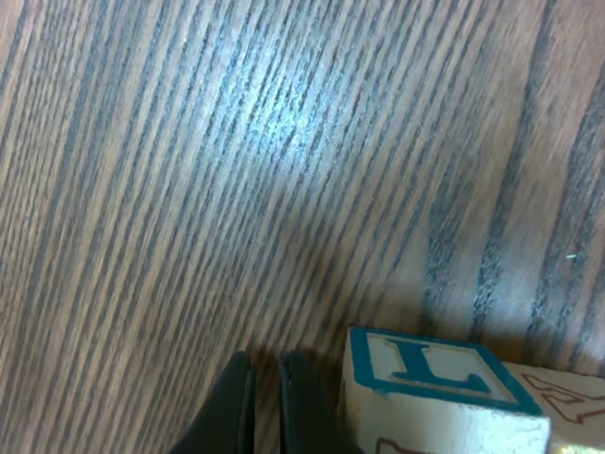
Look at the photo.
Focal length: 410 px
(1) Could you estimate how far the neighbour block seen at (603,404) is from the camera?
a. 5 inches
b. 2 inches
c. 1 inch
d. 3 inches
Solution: d
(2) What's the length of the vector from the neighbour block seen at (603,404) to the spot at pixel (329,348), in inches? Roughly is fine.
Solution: 2 inches
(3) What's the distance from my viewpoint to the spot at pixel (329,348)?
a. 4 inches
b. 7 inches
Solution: a
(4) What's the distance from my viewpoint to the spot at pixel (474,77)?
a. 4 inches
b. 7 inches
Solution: a
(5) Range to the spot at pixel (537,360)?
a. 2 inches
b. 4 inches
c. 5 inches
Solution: b
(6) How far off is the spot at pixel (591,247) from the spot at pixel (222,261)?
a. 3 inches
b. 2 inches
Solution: a
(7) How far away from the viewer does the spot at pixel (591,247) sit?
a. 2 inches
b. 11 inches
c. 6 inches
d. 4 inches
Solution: d
